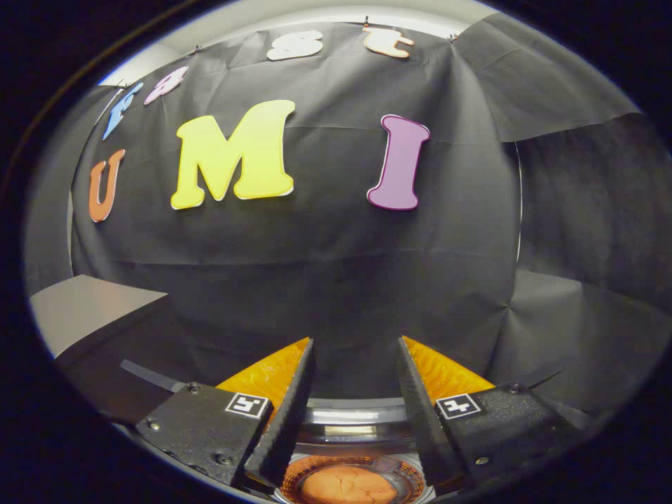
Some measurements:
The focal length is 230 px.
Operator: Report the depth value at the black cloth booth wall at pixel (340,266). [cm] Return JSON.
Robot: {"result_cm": 56.5}
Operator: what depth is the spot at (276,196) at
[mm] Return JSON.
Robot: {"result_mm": 516}
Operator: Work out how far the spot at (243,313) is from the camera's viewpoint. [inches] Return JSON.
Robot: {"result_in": 23.0}
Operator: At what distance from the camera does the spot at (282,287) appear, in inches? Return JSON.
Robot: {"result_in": 22.5}
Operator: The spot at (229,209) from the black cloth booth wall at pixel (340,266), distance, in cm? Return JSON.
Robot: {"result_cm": 32.9}
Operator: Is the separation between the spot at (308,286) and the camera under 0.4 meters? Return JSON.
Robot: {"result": false}
